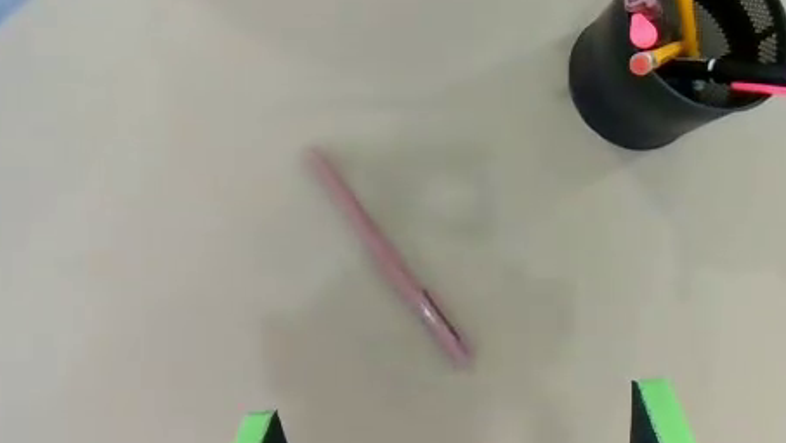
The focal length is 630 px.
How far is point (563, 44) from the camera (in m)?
0.35
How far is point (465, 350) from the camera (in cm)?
33.6
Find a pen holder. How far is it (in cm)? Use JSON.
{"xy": [641, 113], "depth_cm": 28.9}
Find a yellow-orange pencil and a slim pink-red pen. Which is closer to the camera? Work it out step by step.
Yellow-orange pencil: pixel (644, 61), depth ≈ 23.4 cm
Slim pink-red pen: pixel (389, 264), depth ≈ 33.2 cm
Compare the depths: 23.4 < 33.2
Closer to the camera: yellow-orange pencil
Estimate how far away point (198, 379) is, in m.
0.33
